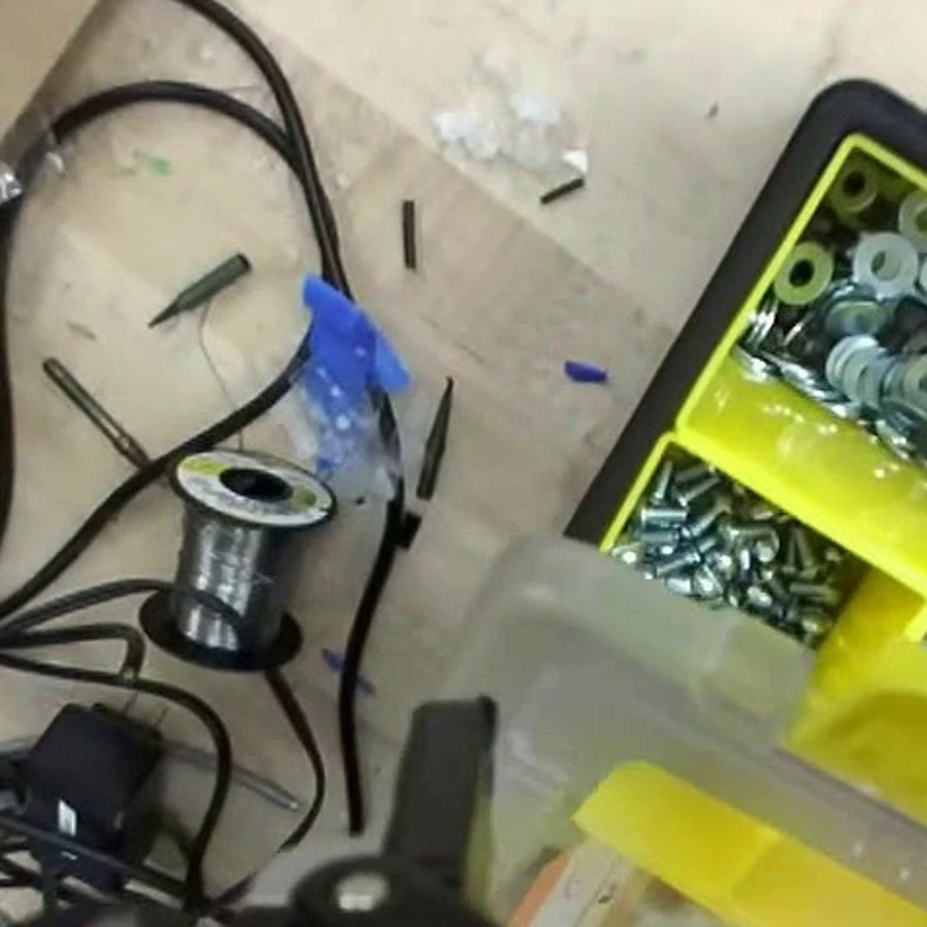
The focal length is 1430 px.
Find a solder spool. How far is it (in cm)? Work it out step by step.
Pixel: (257, 506)
Endpoints: (209, 665), (262, 455)
Size in the image = √((262 - 209)² + (665 - 455)²) = 217 px
Real size ≈ 7.2 cm
Distance = focal length × real size / size in the image = 1430 × 7.2 / 217 = 47.4 cm
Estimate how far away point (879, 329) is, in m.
0.42
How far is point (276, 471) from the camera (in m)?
0.47
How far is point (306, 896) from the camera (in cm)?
11.3
